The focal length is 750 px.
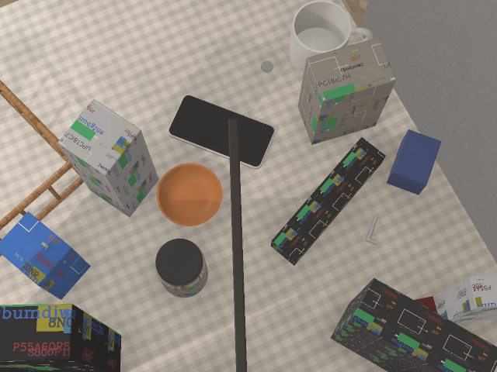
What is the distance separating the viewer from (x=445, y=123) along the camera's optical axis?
1.700m

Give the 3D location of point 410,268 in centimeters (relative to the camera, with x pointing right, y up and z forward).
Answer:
(22.9, -11.7, 106.1)

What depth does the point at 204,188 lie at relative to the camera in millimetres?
1088

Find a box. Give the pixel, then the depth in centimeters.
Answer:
(43,256), 93.6 centimeters

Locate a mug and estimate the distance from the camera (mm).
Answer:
(321,31), 1164 mm

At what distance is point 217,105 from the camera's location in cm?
112.4

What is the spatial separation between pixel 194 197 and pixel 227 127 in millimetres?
116

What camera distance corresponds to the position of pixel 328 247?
1069 mm

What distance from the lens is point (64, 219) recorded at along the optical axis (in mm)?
1078

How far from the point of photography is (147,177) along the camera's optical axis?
1.043m

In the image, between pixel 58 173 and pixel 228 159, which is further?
pixel 228 159

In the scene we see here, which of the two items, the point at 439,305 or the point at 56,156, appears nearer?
the point at 439,305

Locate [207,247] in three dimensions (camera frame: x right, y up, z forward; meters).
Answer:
(-0.058, -0.088, 1.067)

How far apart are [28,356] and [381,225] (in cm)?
55.1

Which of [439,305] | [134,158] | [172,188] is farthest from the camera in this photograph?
[172,188]

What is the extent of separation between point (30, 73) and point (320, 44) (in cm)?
44.6

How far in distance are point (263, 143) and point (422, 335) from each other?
39.7cm

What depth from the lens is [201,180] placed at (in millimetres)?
1090

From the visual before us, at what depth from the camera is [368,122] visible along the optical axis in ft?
3.588
